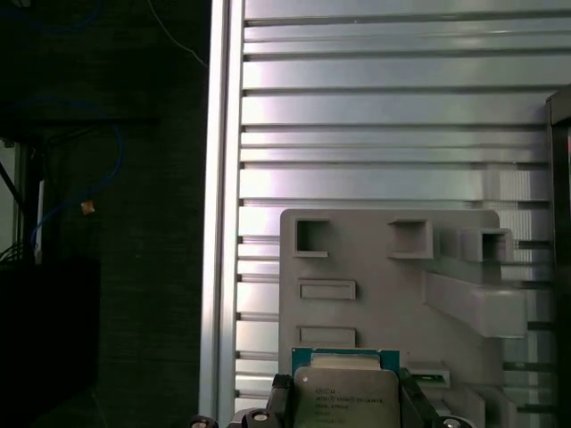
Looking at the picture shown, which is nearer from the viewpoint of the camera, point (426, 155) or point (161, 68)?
point (426, 155)

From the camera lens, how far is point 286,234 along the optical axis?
1.179ft

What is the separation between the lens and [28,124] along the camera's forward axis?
137.9 cm

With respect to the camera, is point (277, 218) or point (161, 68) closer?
point (277, 218)

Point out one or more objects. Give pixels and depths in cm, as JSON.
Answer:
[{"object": "cpu", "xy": [346, 391], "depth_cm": 14.5}]

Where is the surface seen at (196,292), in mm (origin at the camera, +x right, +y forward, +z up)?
(-333, 1320, -276)

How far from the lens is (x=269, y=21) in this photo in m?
0.375

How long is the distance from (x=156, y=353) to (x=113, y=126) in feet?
2.905

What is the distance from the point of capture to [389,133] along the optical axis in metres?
0.365

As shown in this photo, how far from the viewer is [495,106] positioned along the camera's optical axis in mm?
361

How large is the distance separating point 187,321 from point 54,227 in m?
0.629

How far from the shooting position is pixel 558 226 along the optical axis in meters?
0.325

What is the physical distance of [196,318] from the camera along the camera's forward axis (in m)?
1.317

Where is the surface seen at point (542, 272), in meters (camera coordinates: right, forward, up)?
(0.255, 0.347, -0.053)

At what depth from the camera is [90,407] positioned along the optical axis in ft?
4.355

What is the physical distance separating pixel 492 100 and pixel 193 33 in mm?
1303

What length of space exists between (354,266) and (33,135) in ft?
4.976
